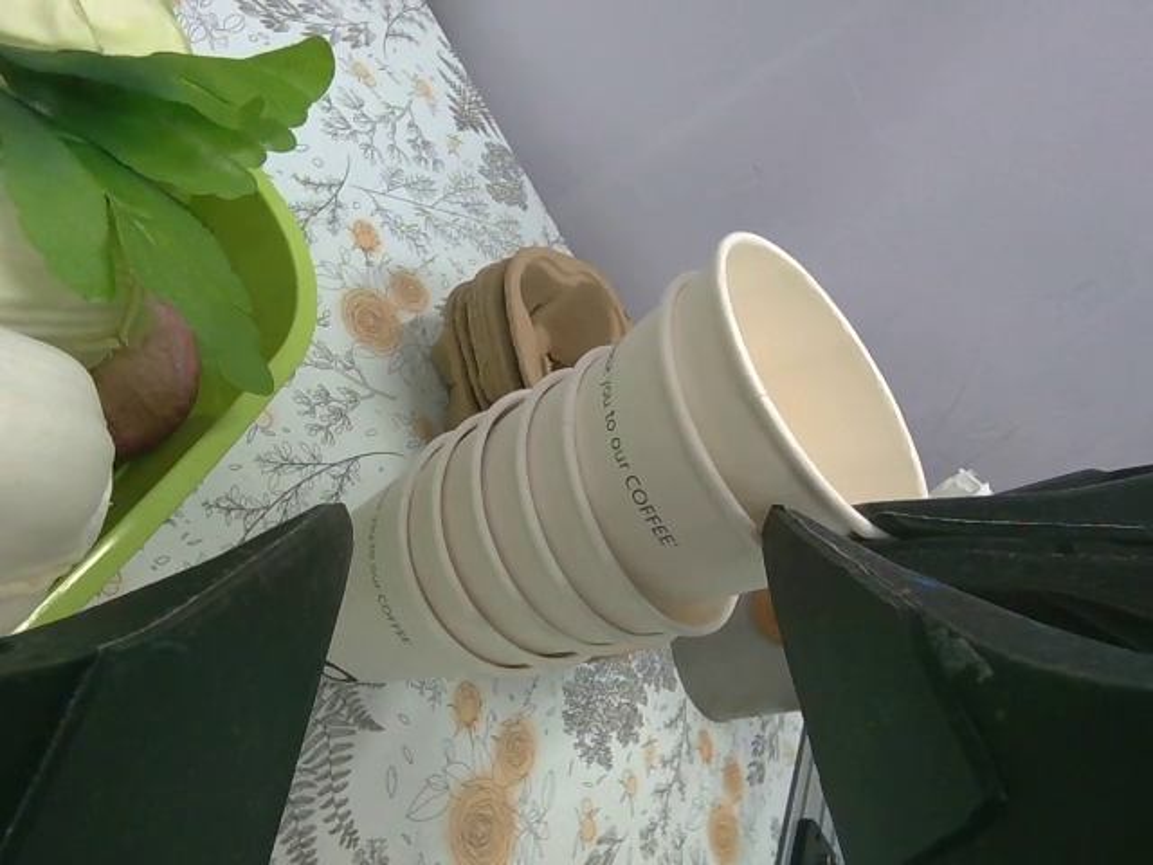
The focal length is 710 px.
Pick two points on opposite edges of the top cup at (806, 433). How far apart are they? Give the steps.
True size ~ 6.5 cm
Endpoints: (705, 271), (870, 535)
Size in the image = sqrt((870 - 705)**2 + (535 - 271)**2) = 311 px
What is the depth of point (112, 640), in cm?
7.7
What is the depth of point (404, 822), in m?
0.30
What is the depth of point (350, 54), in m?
0.46
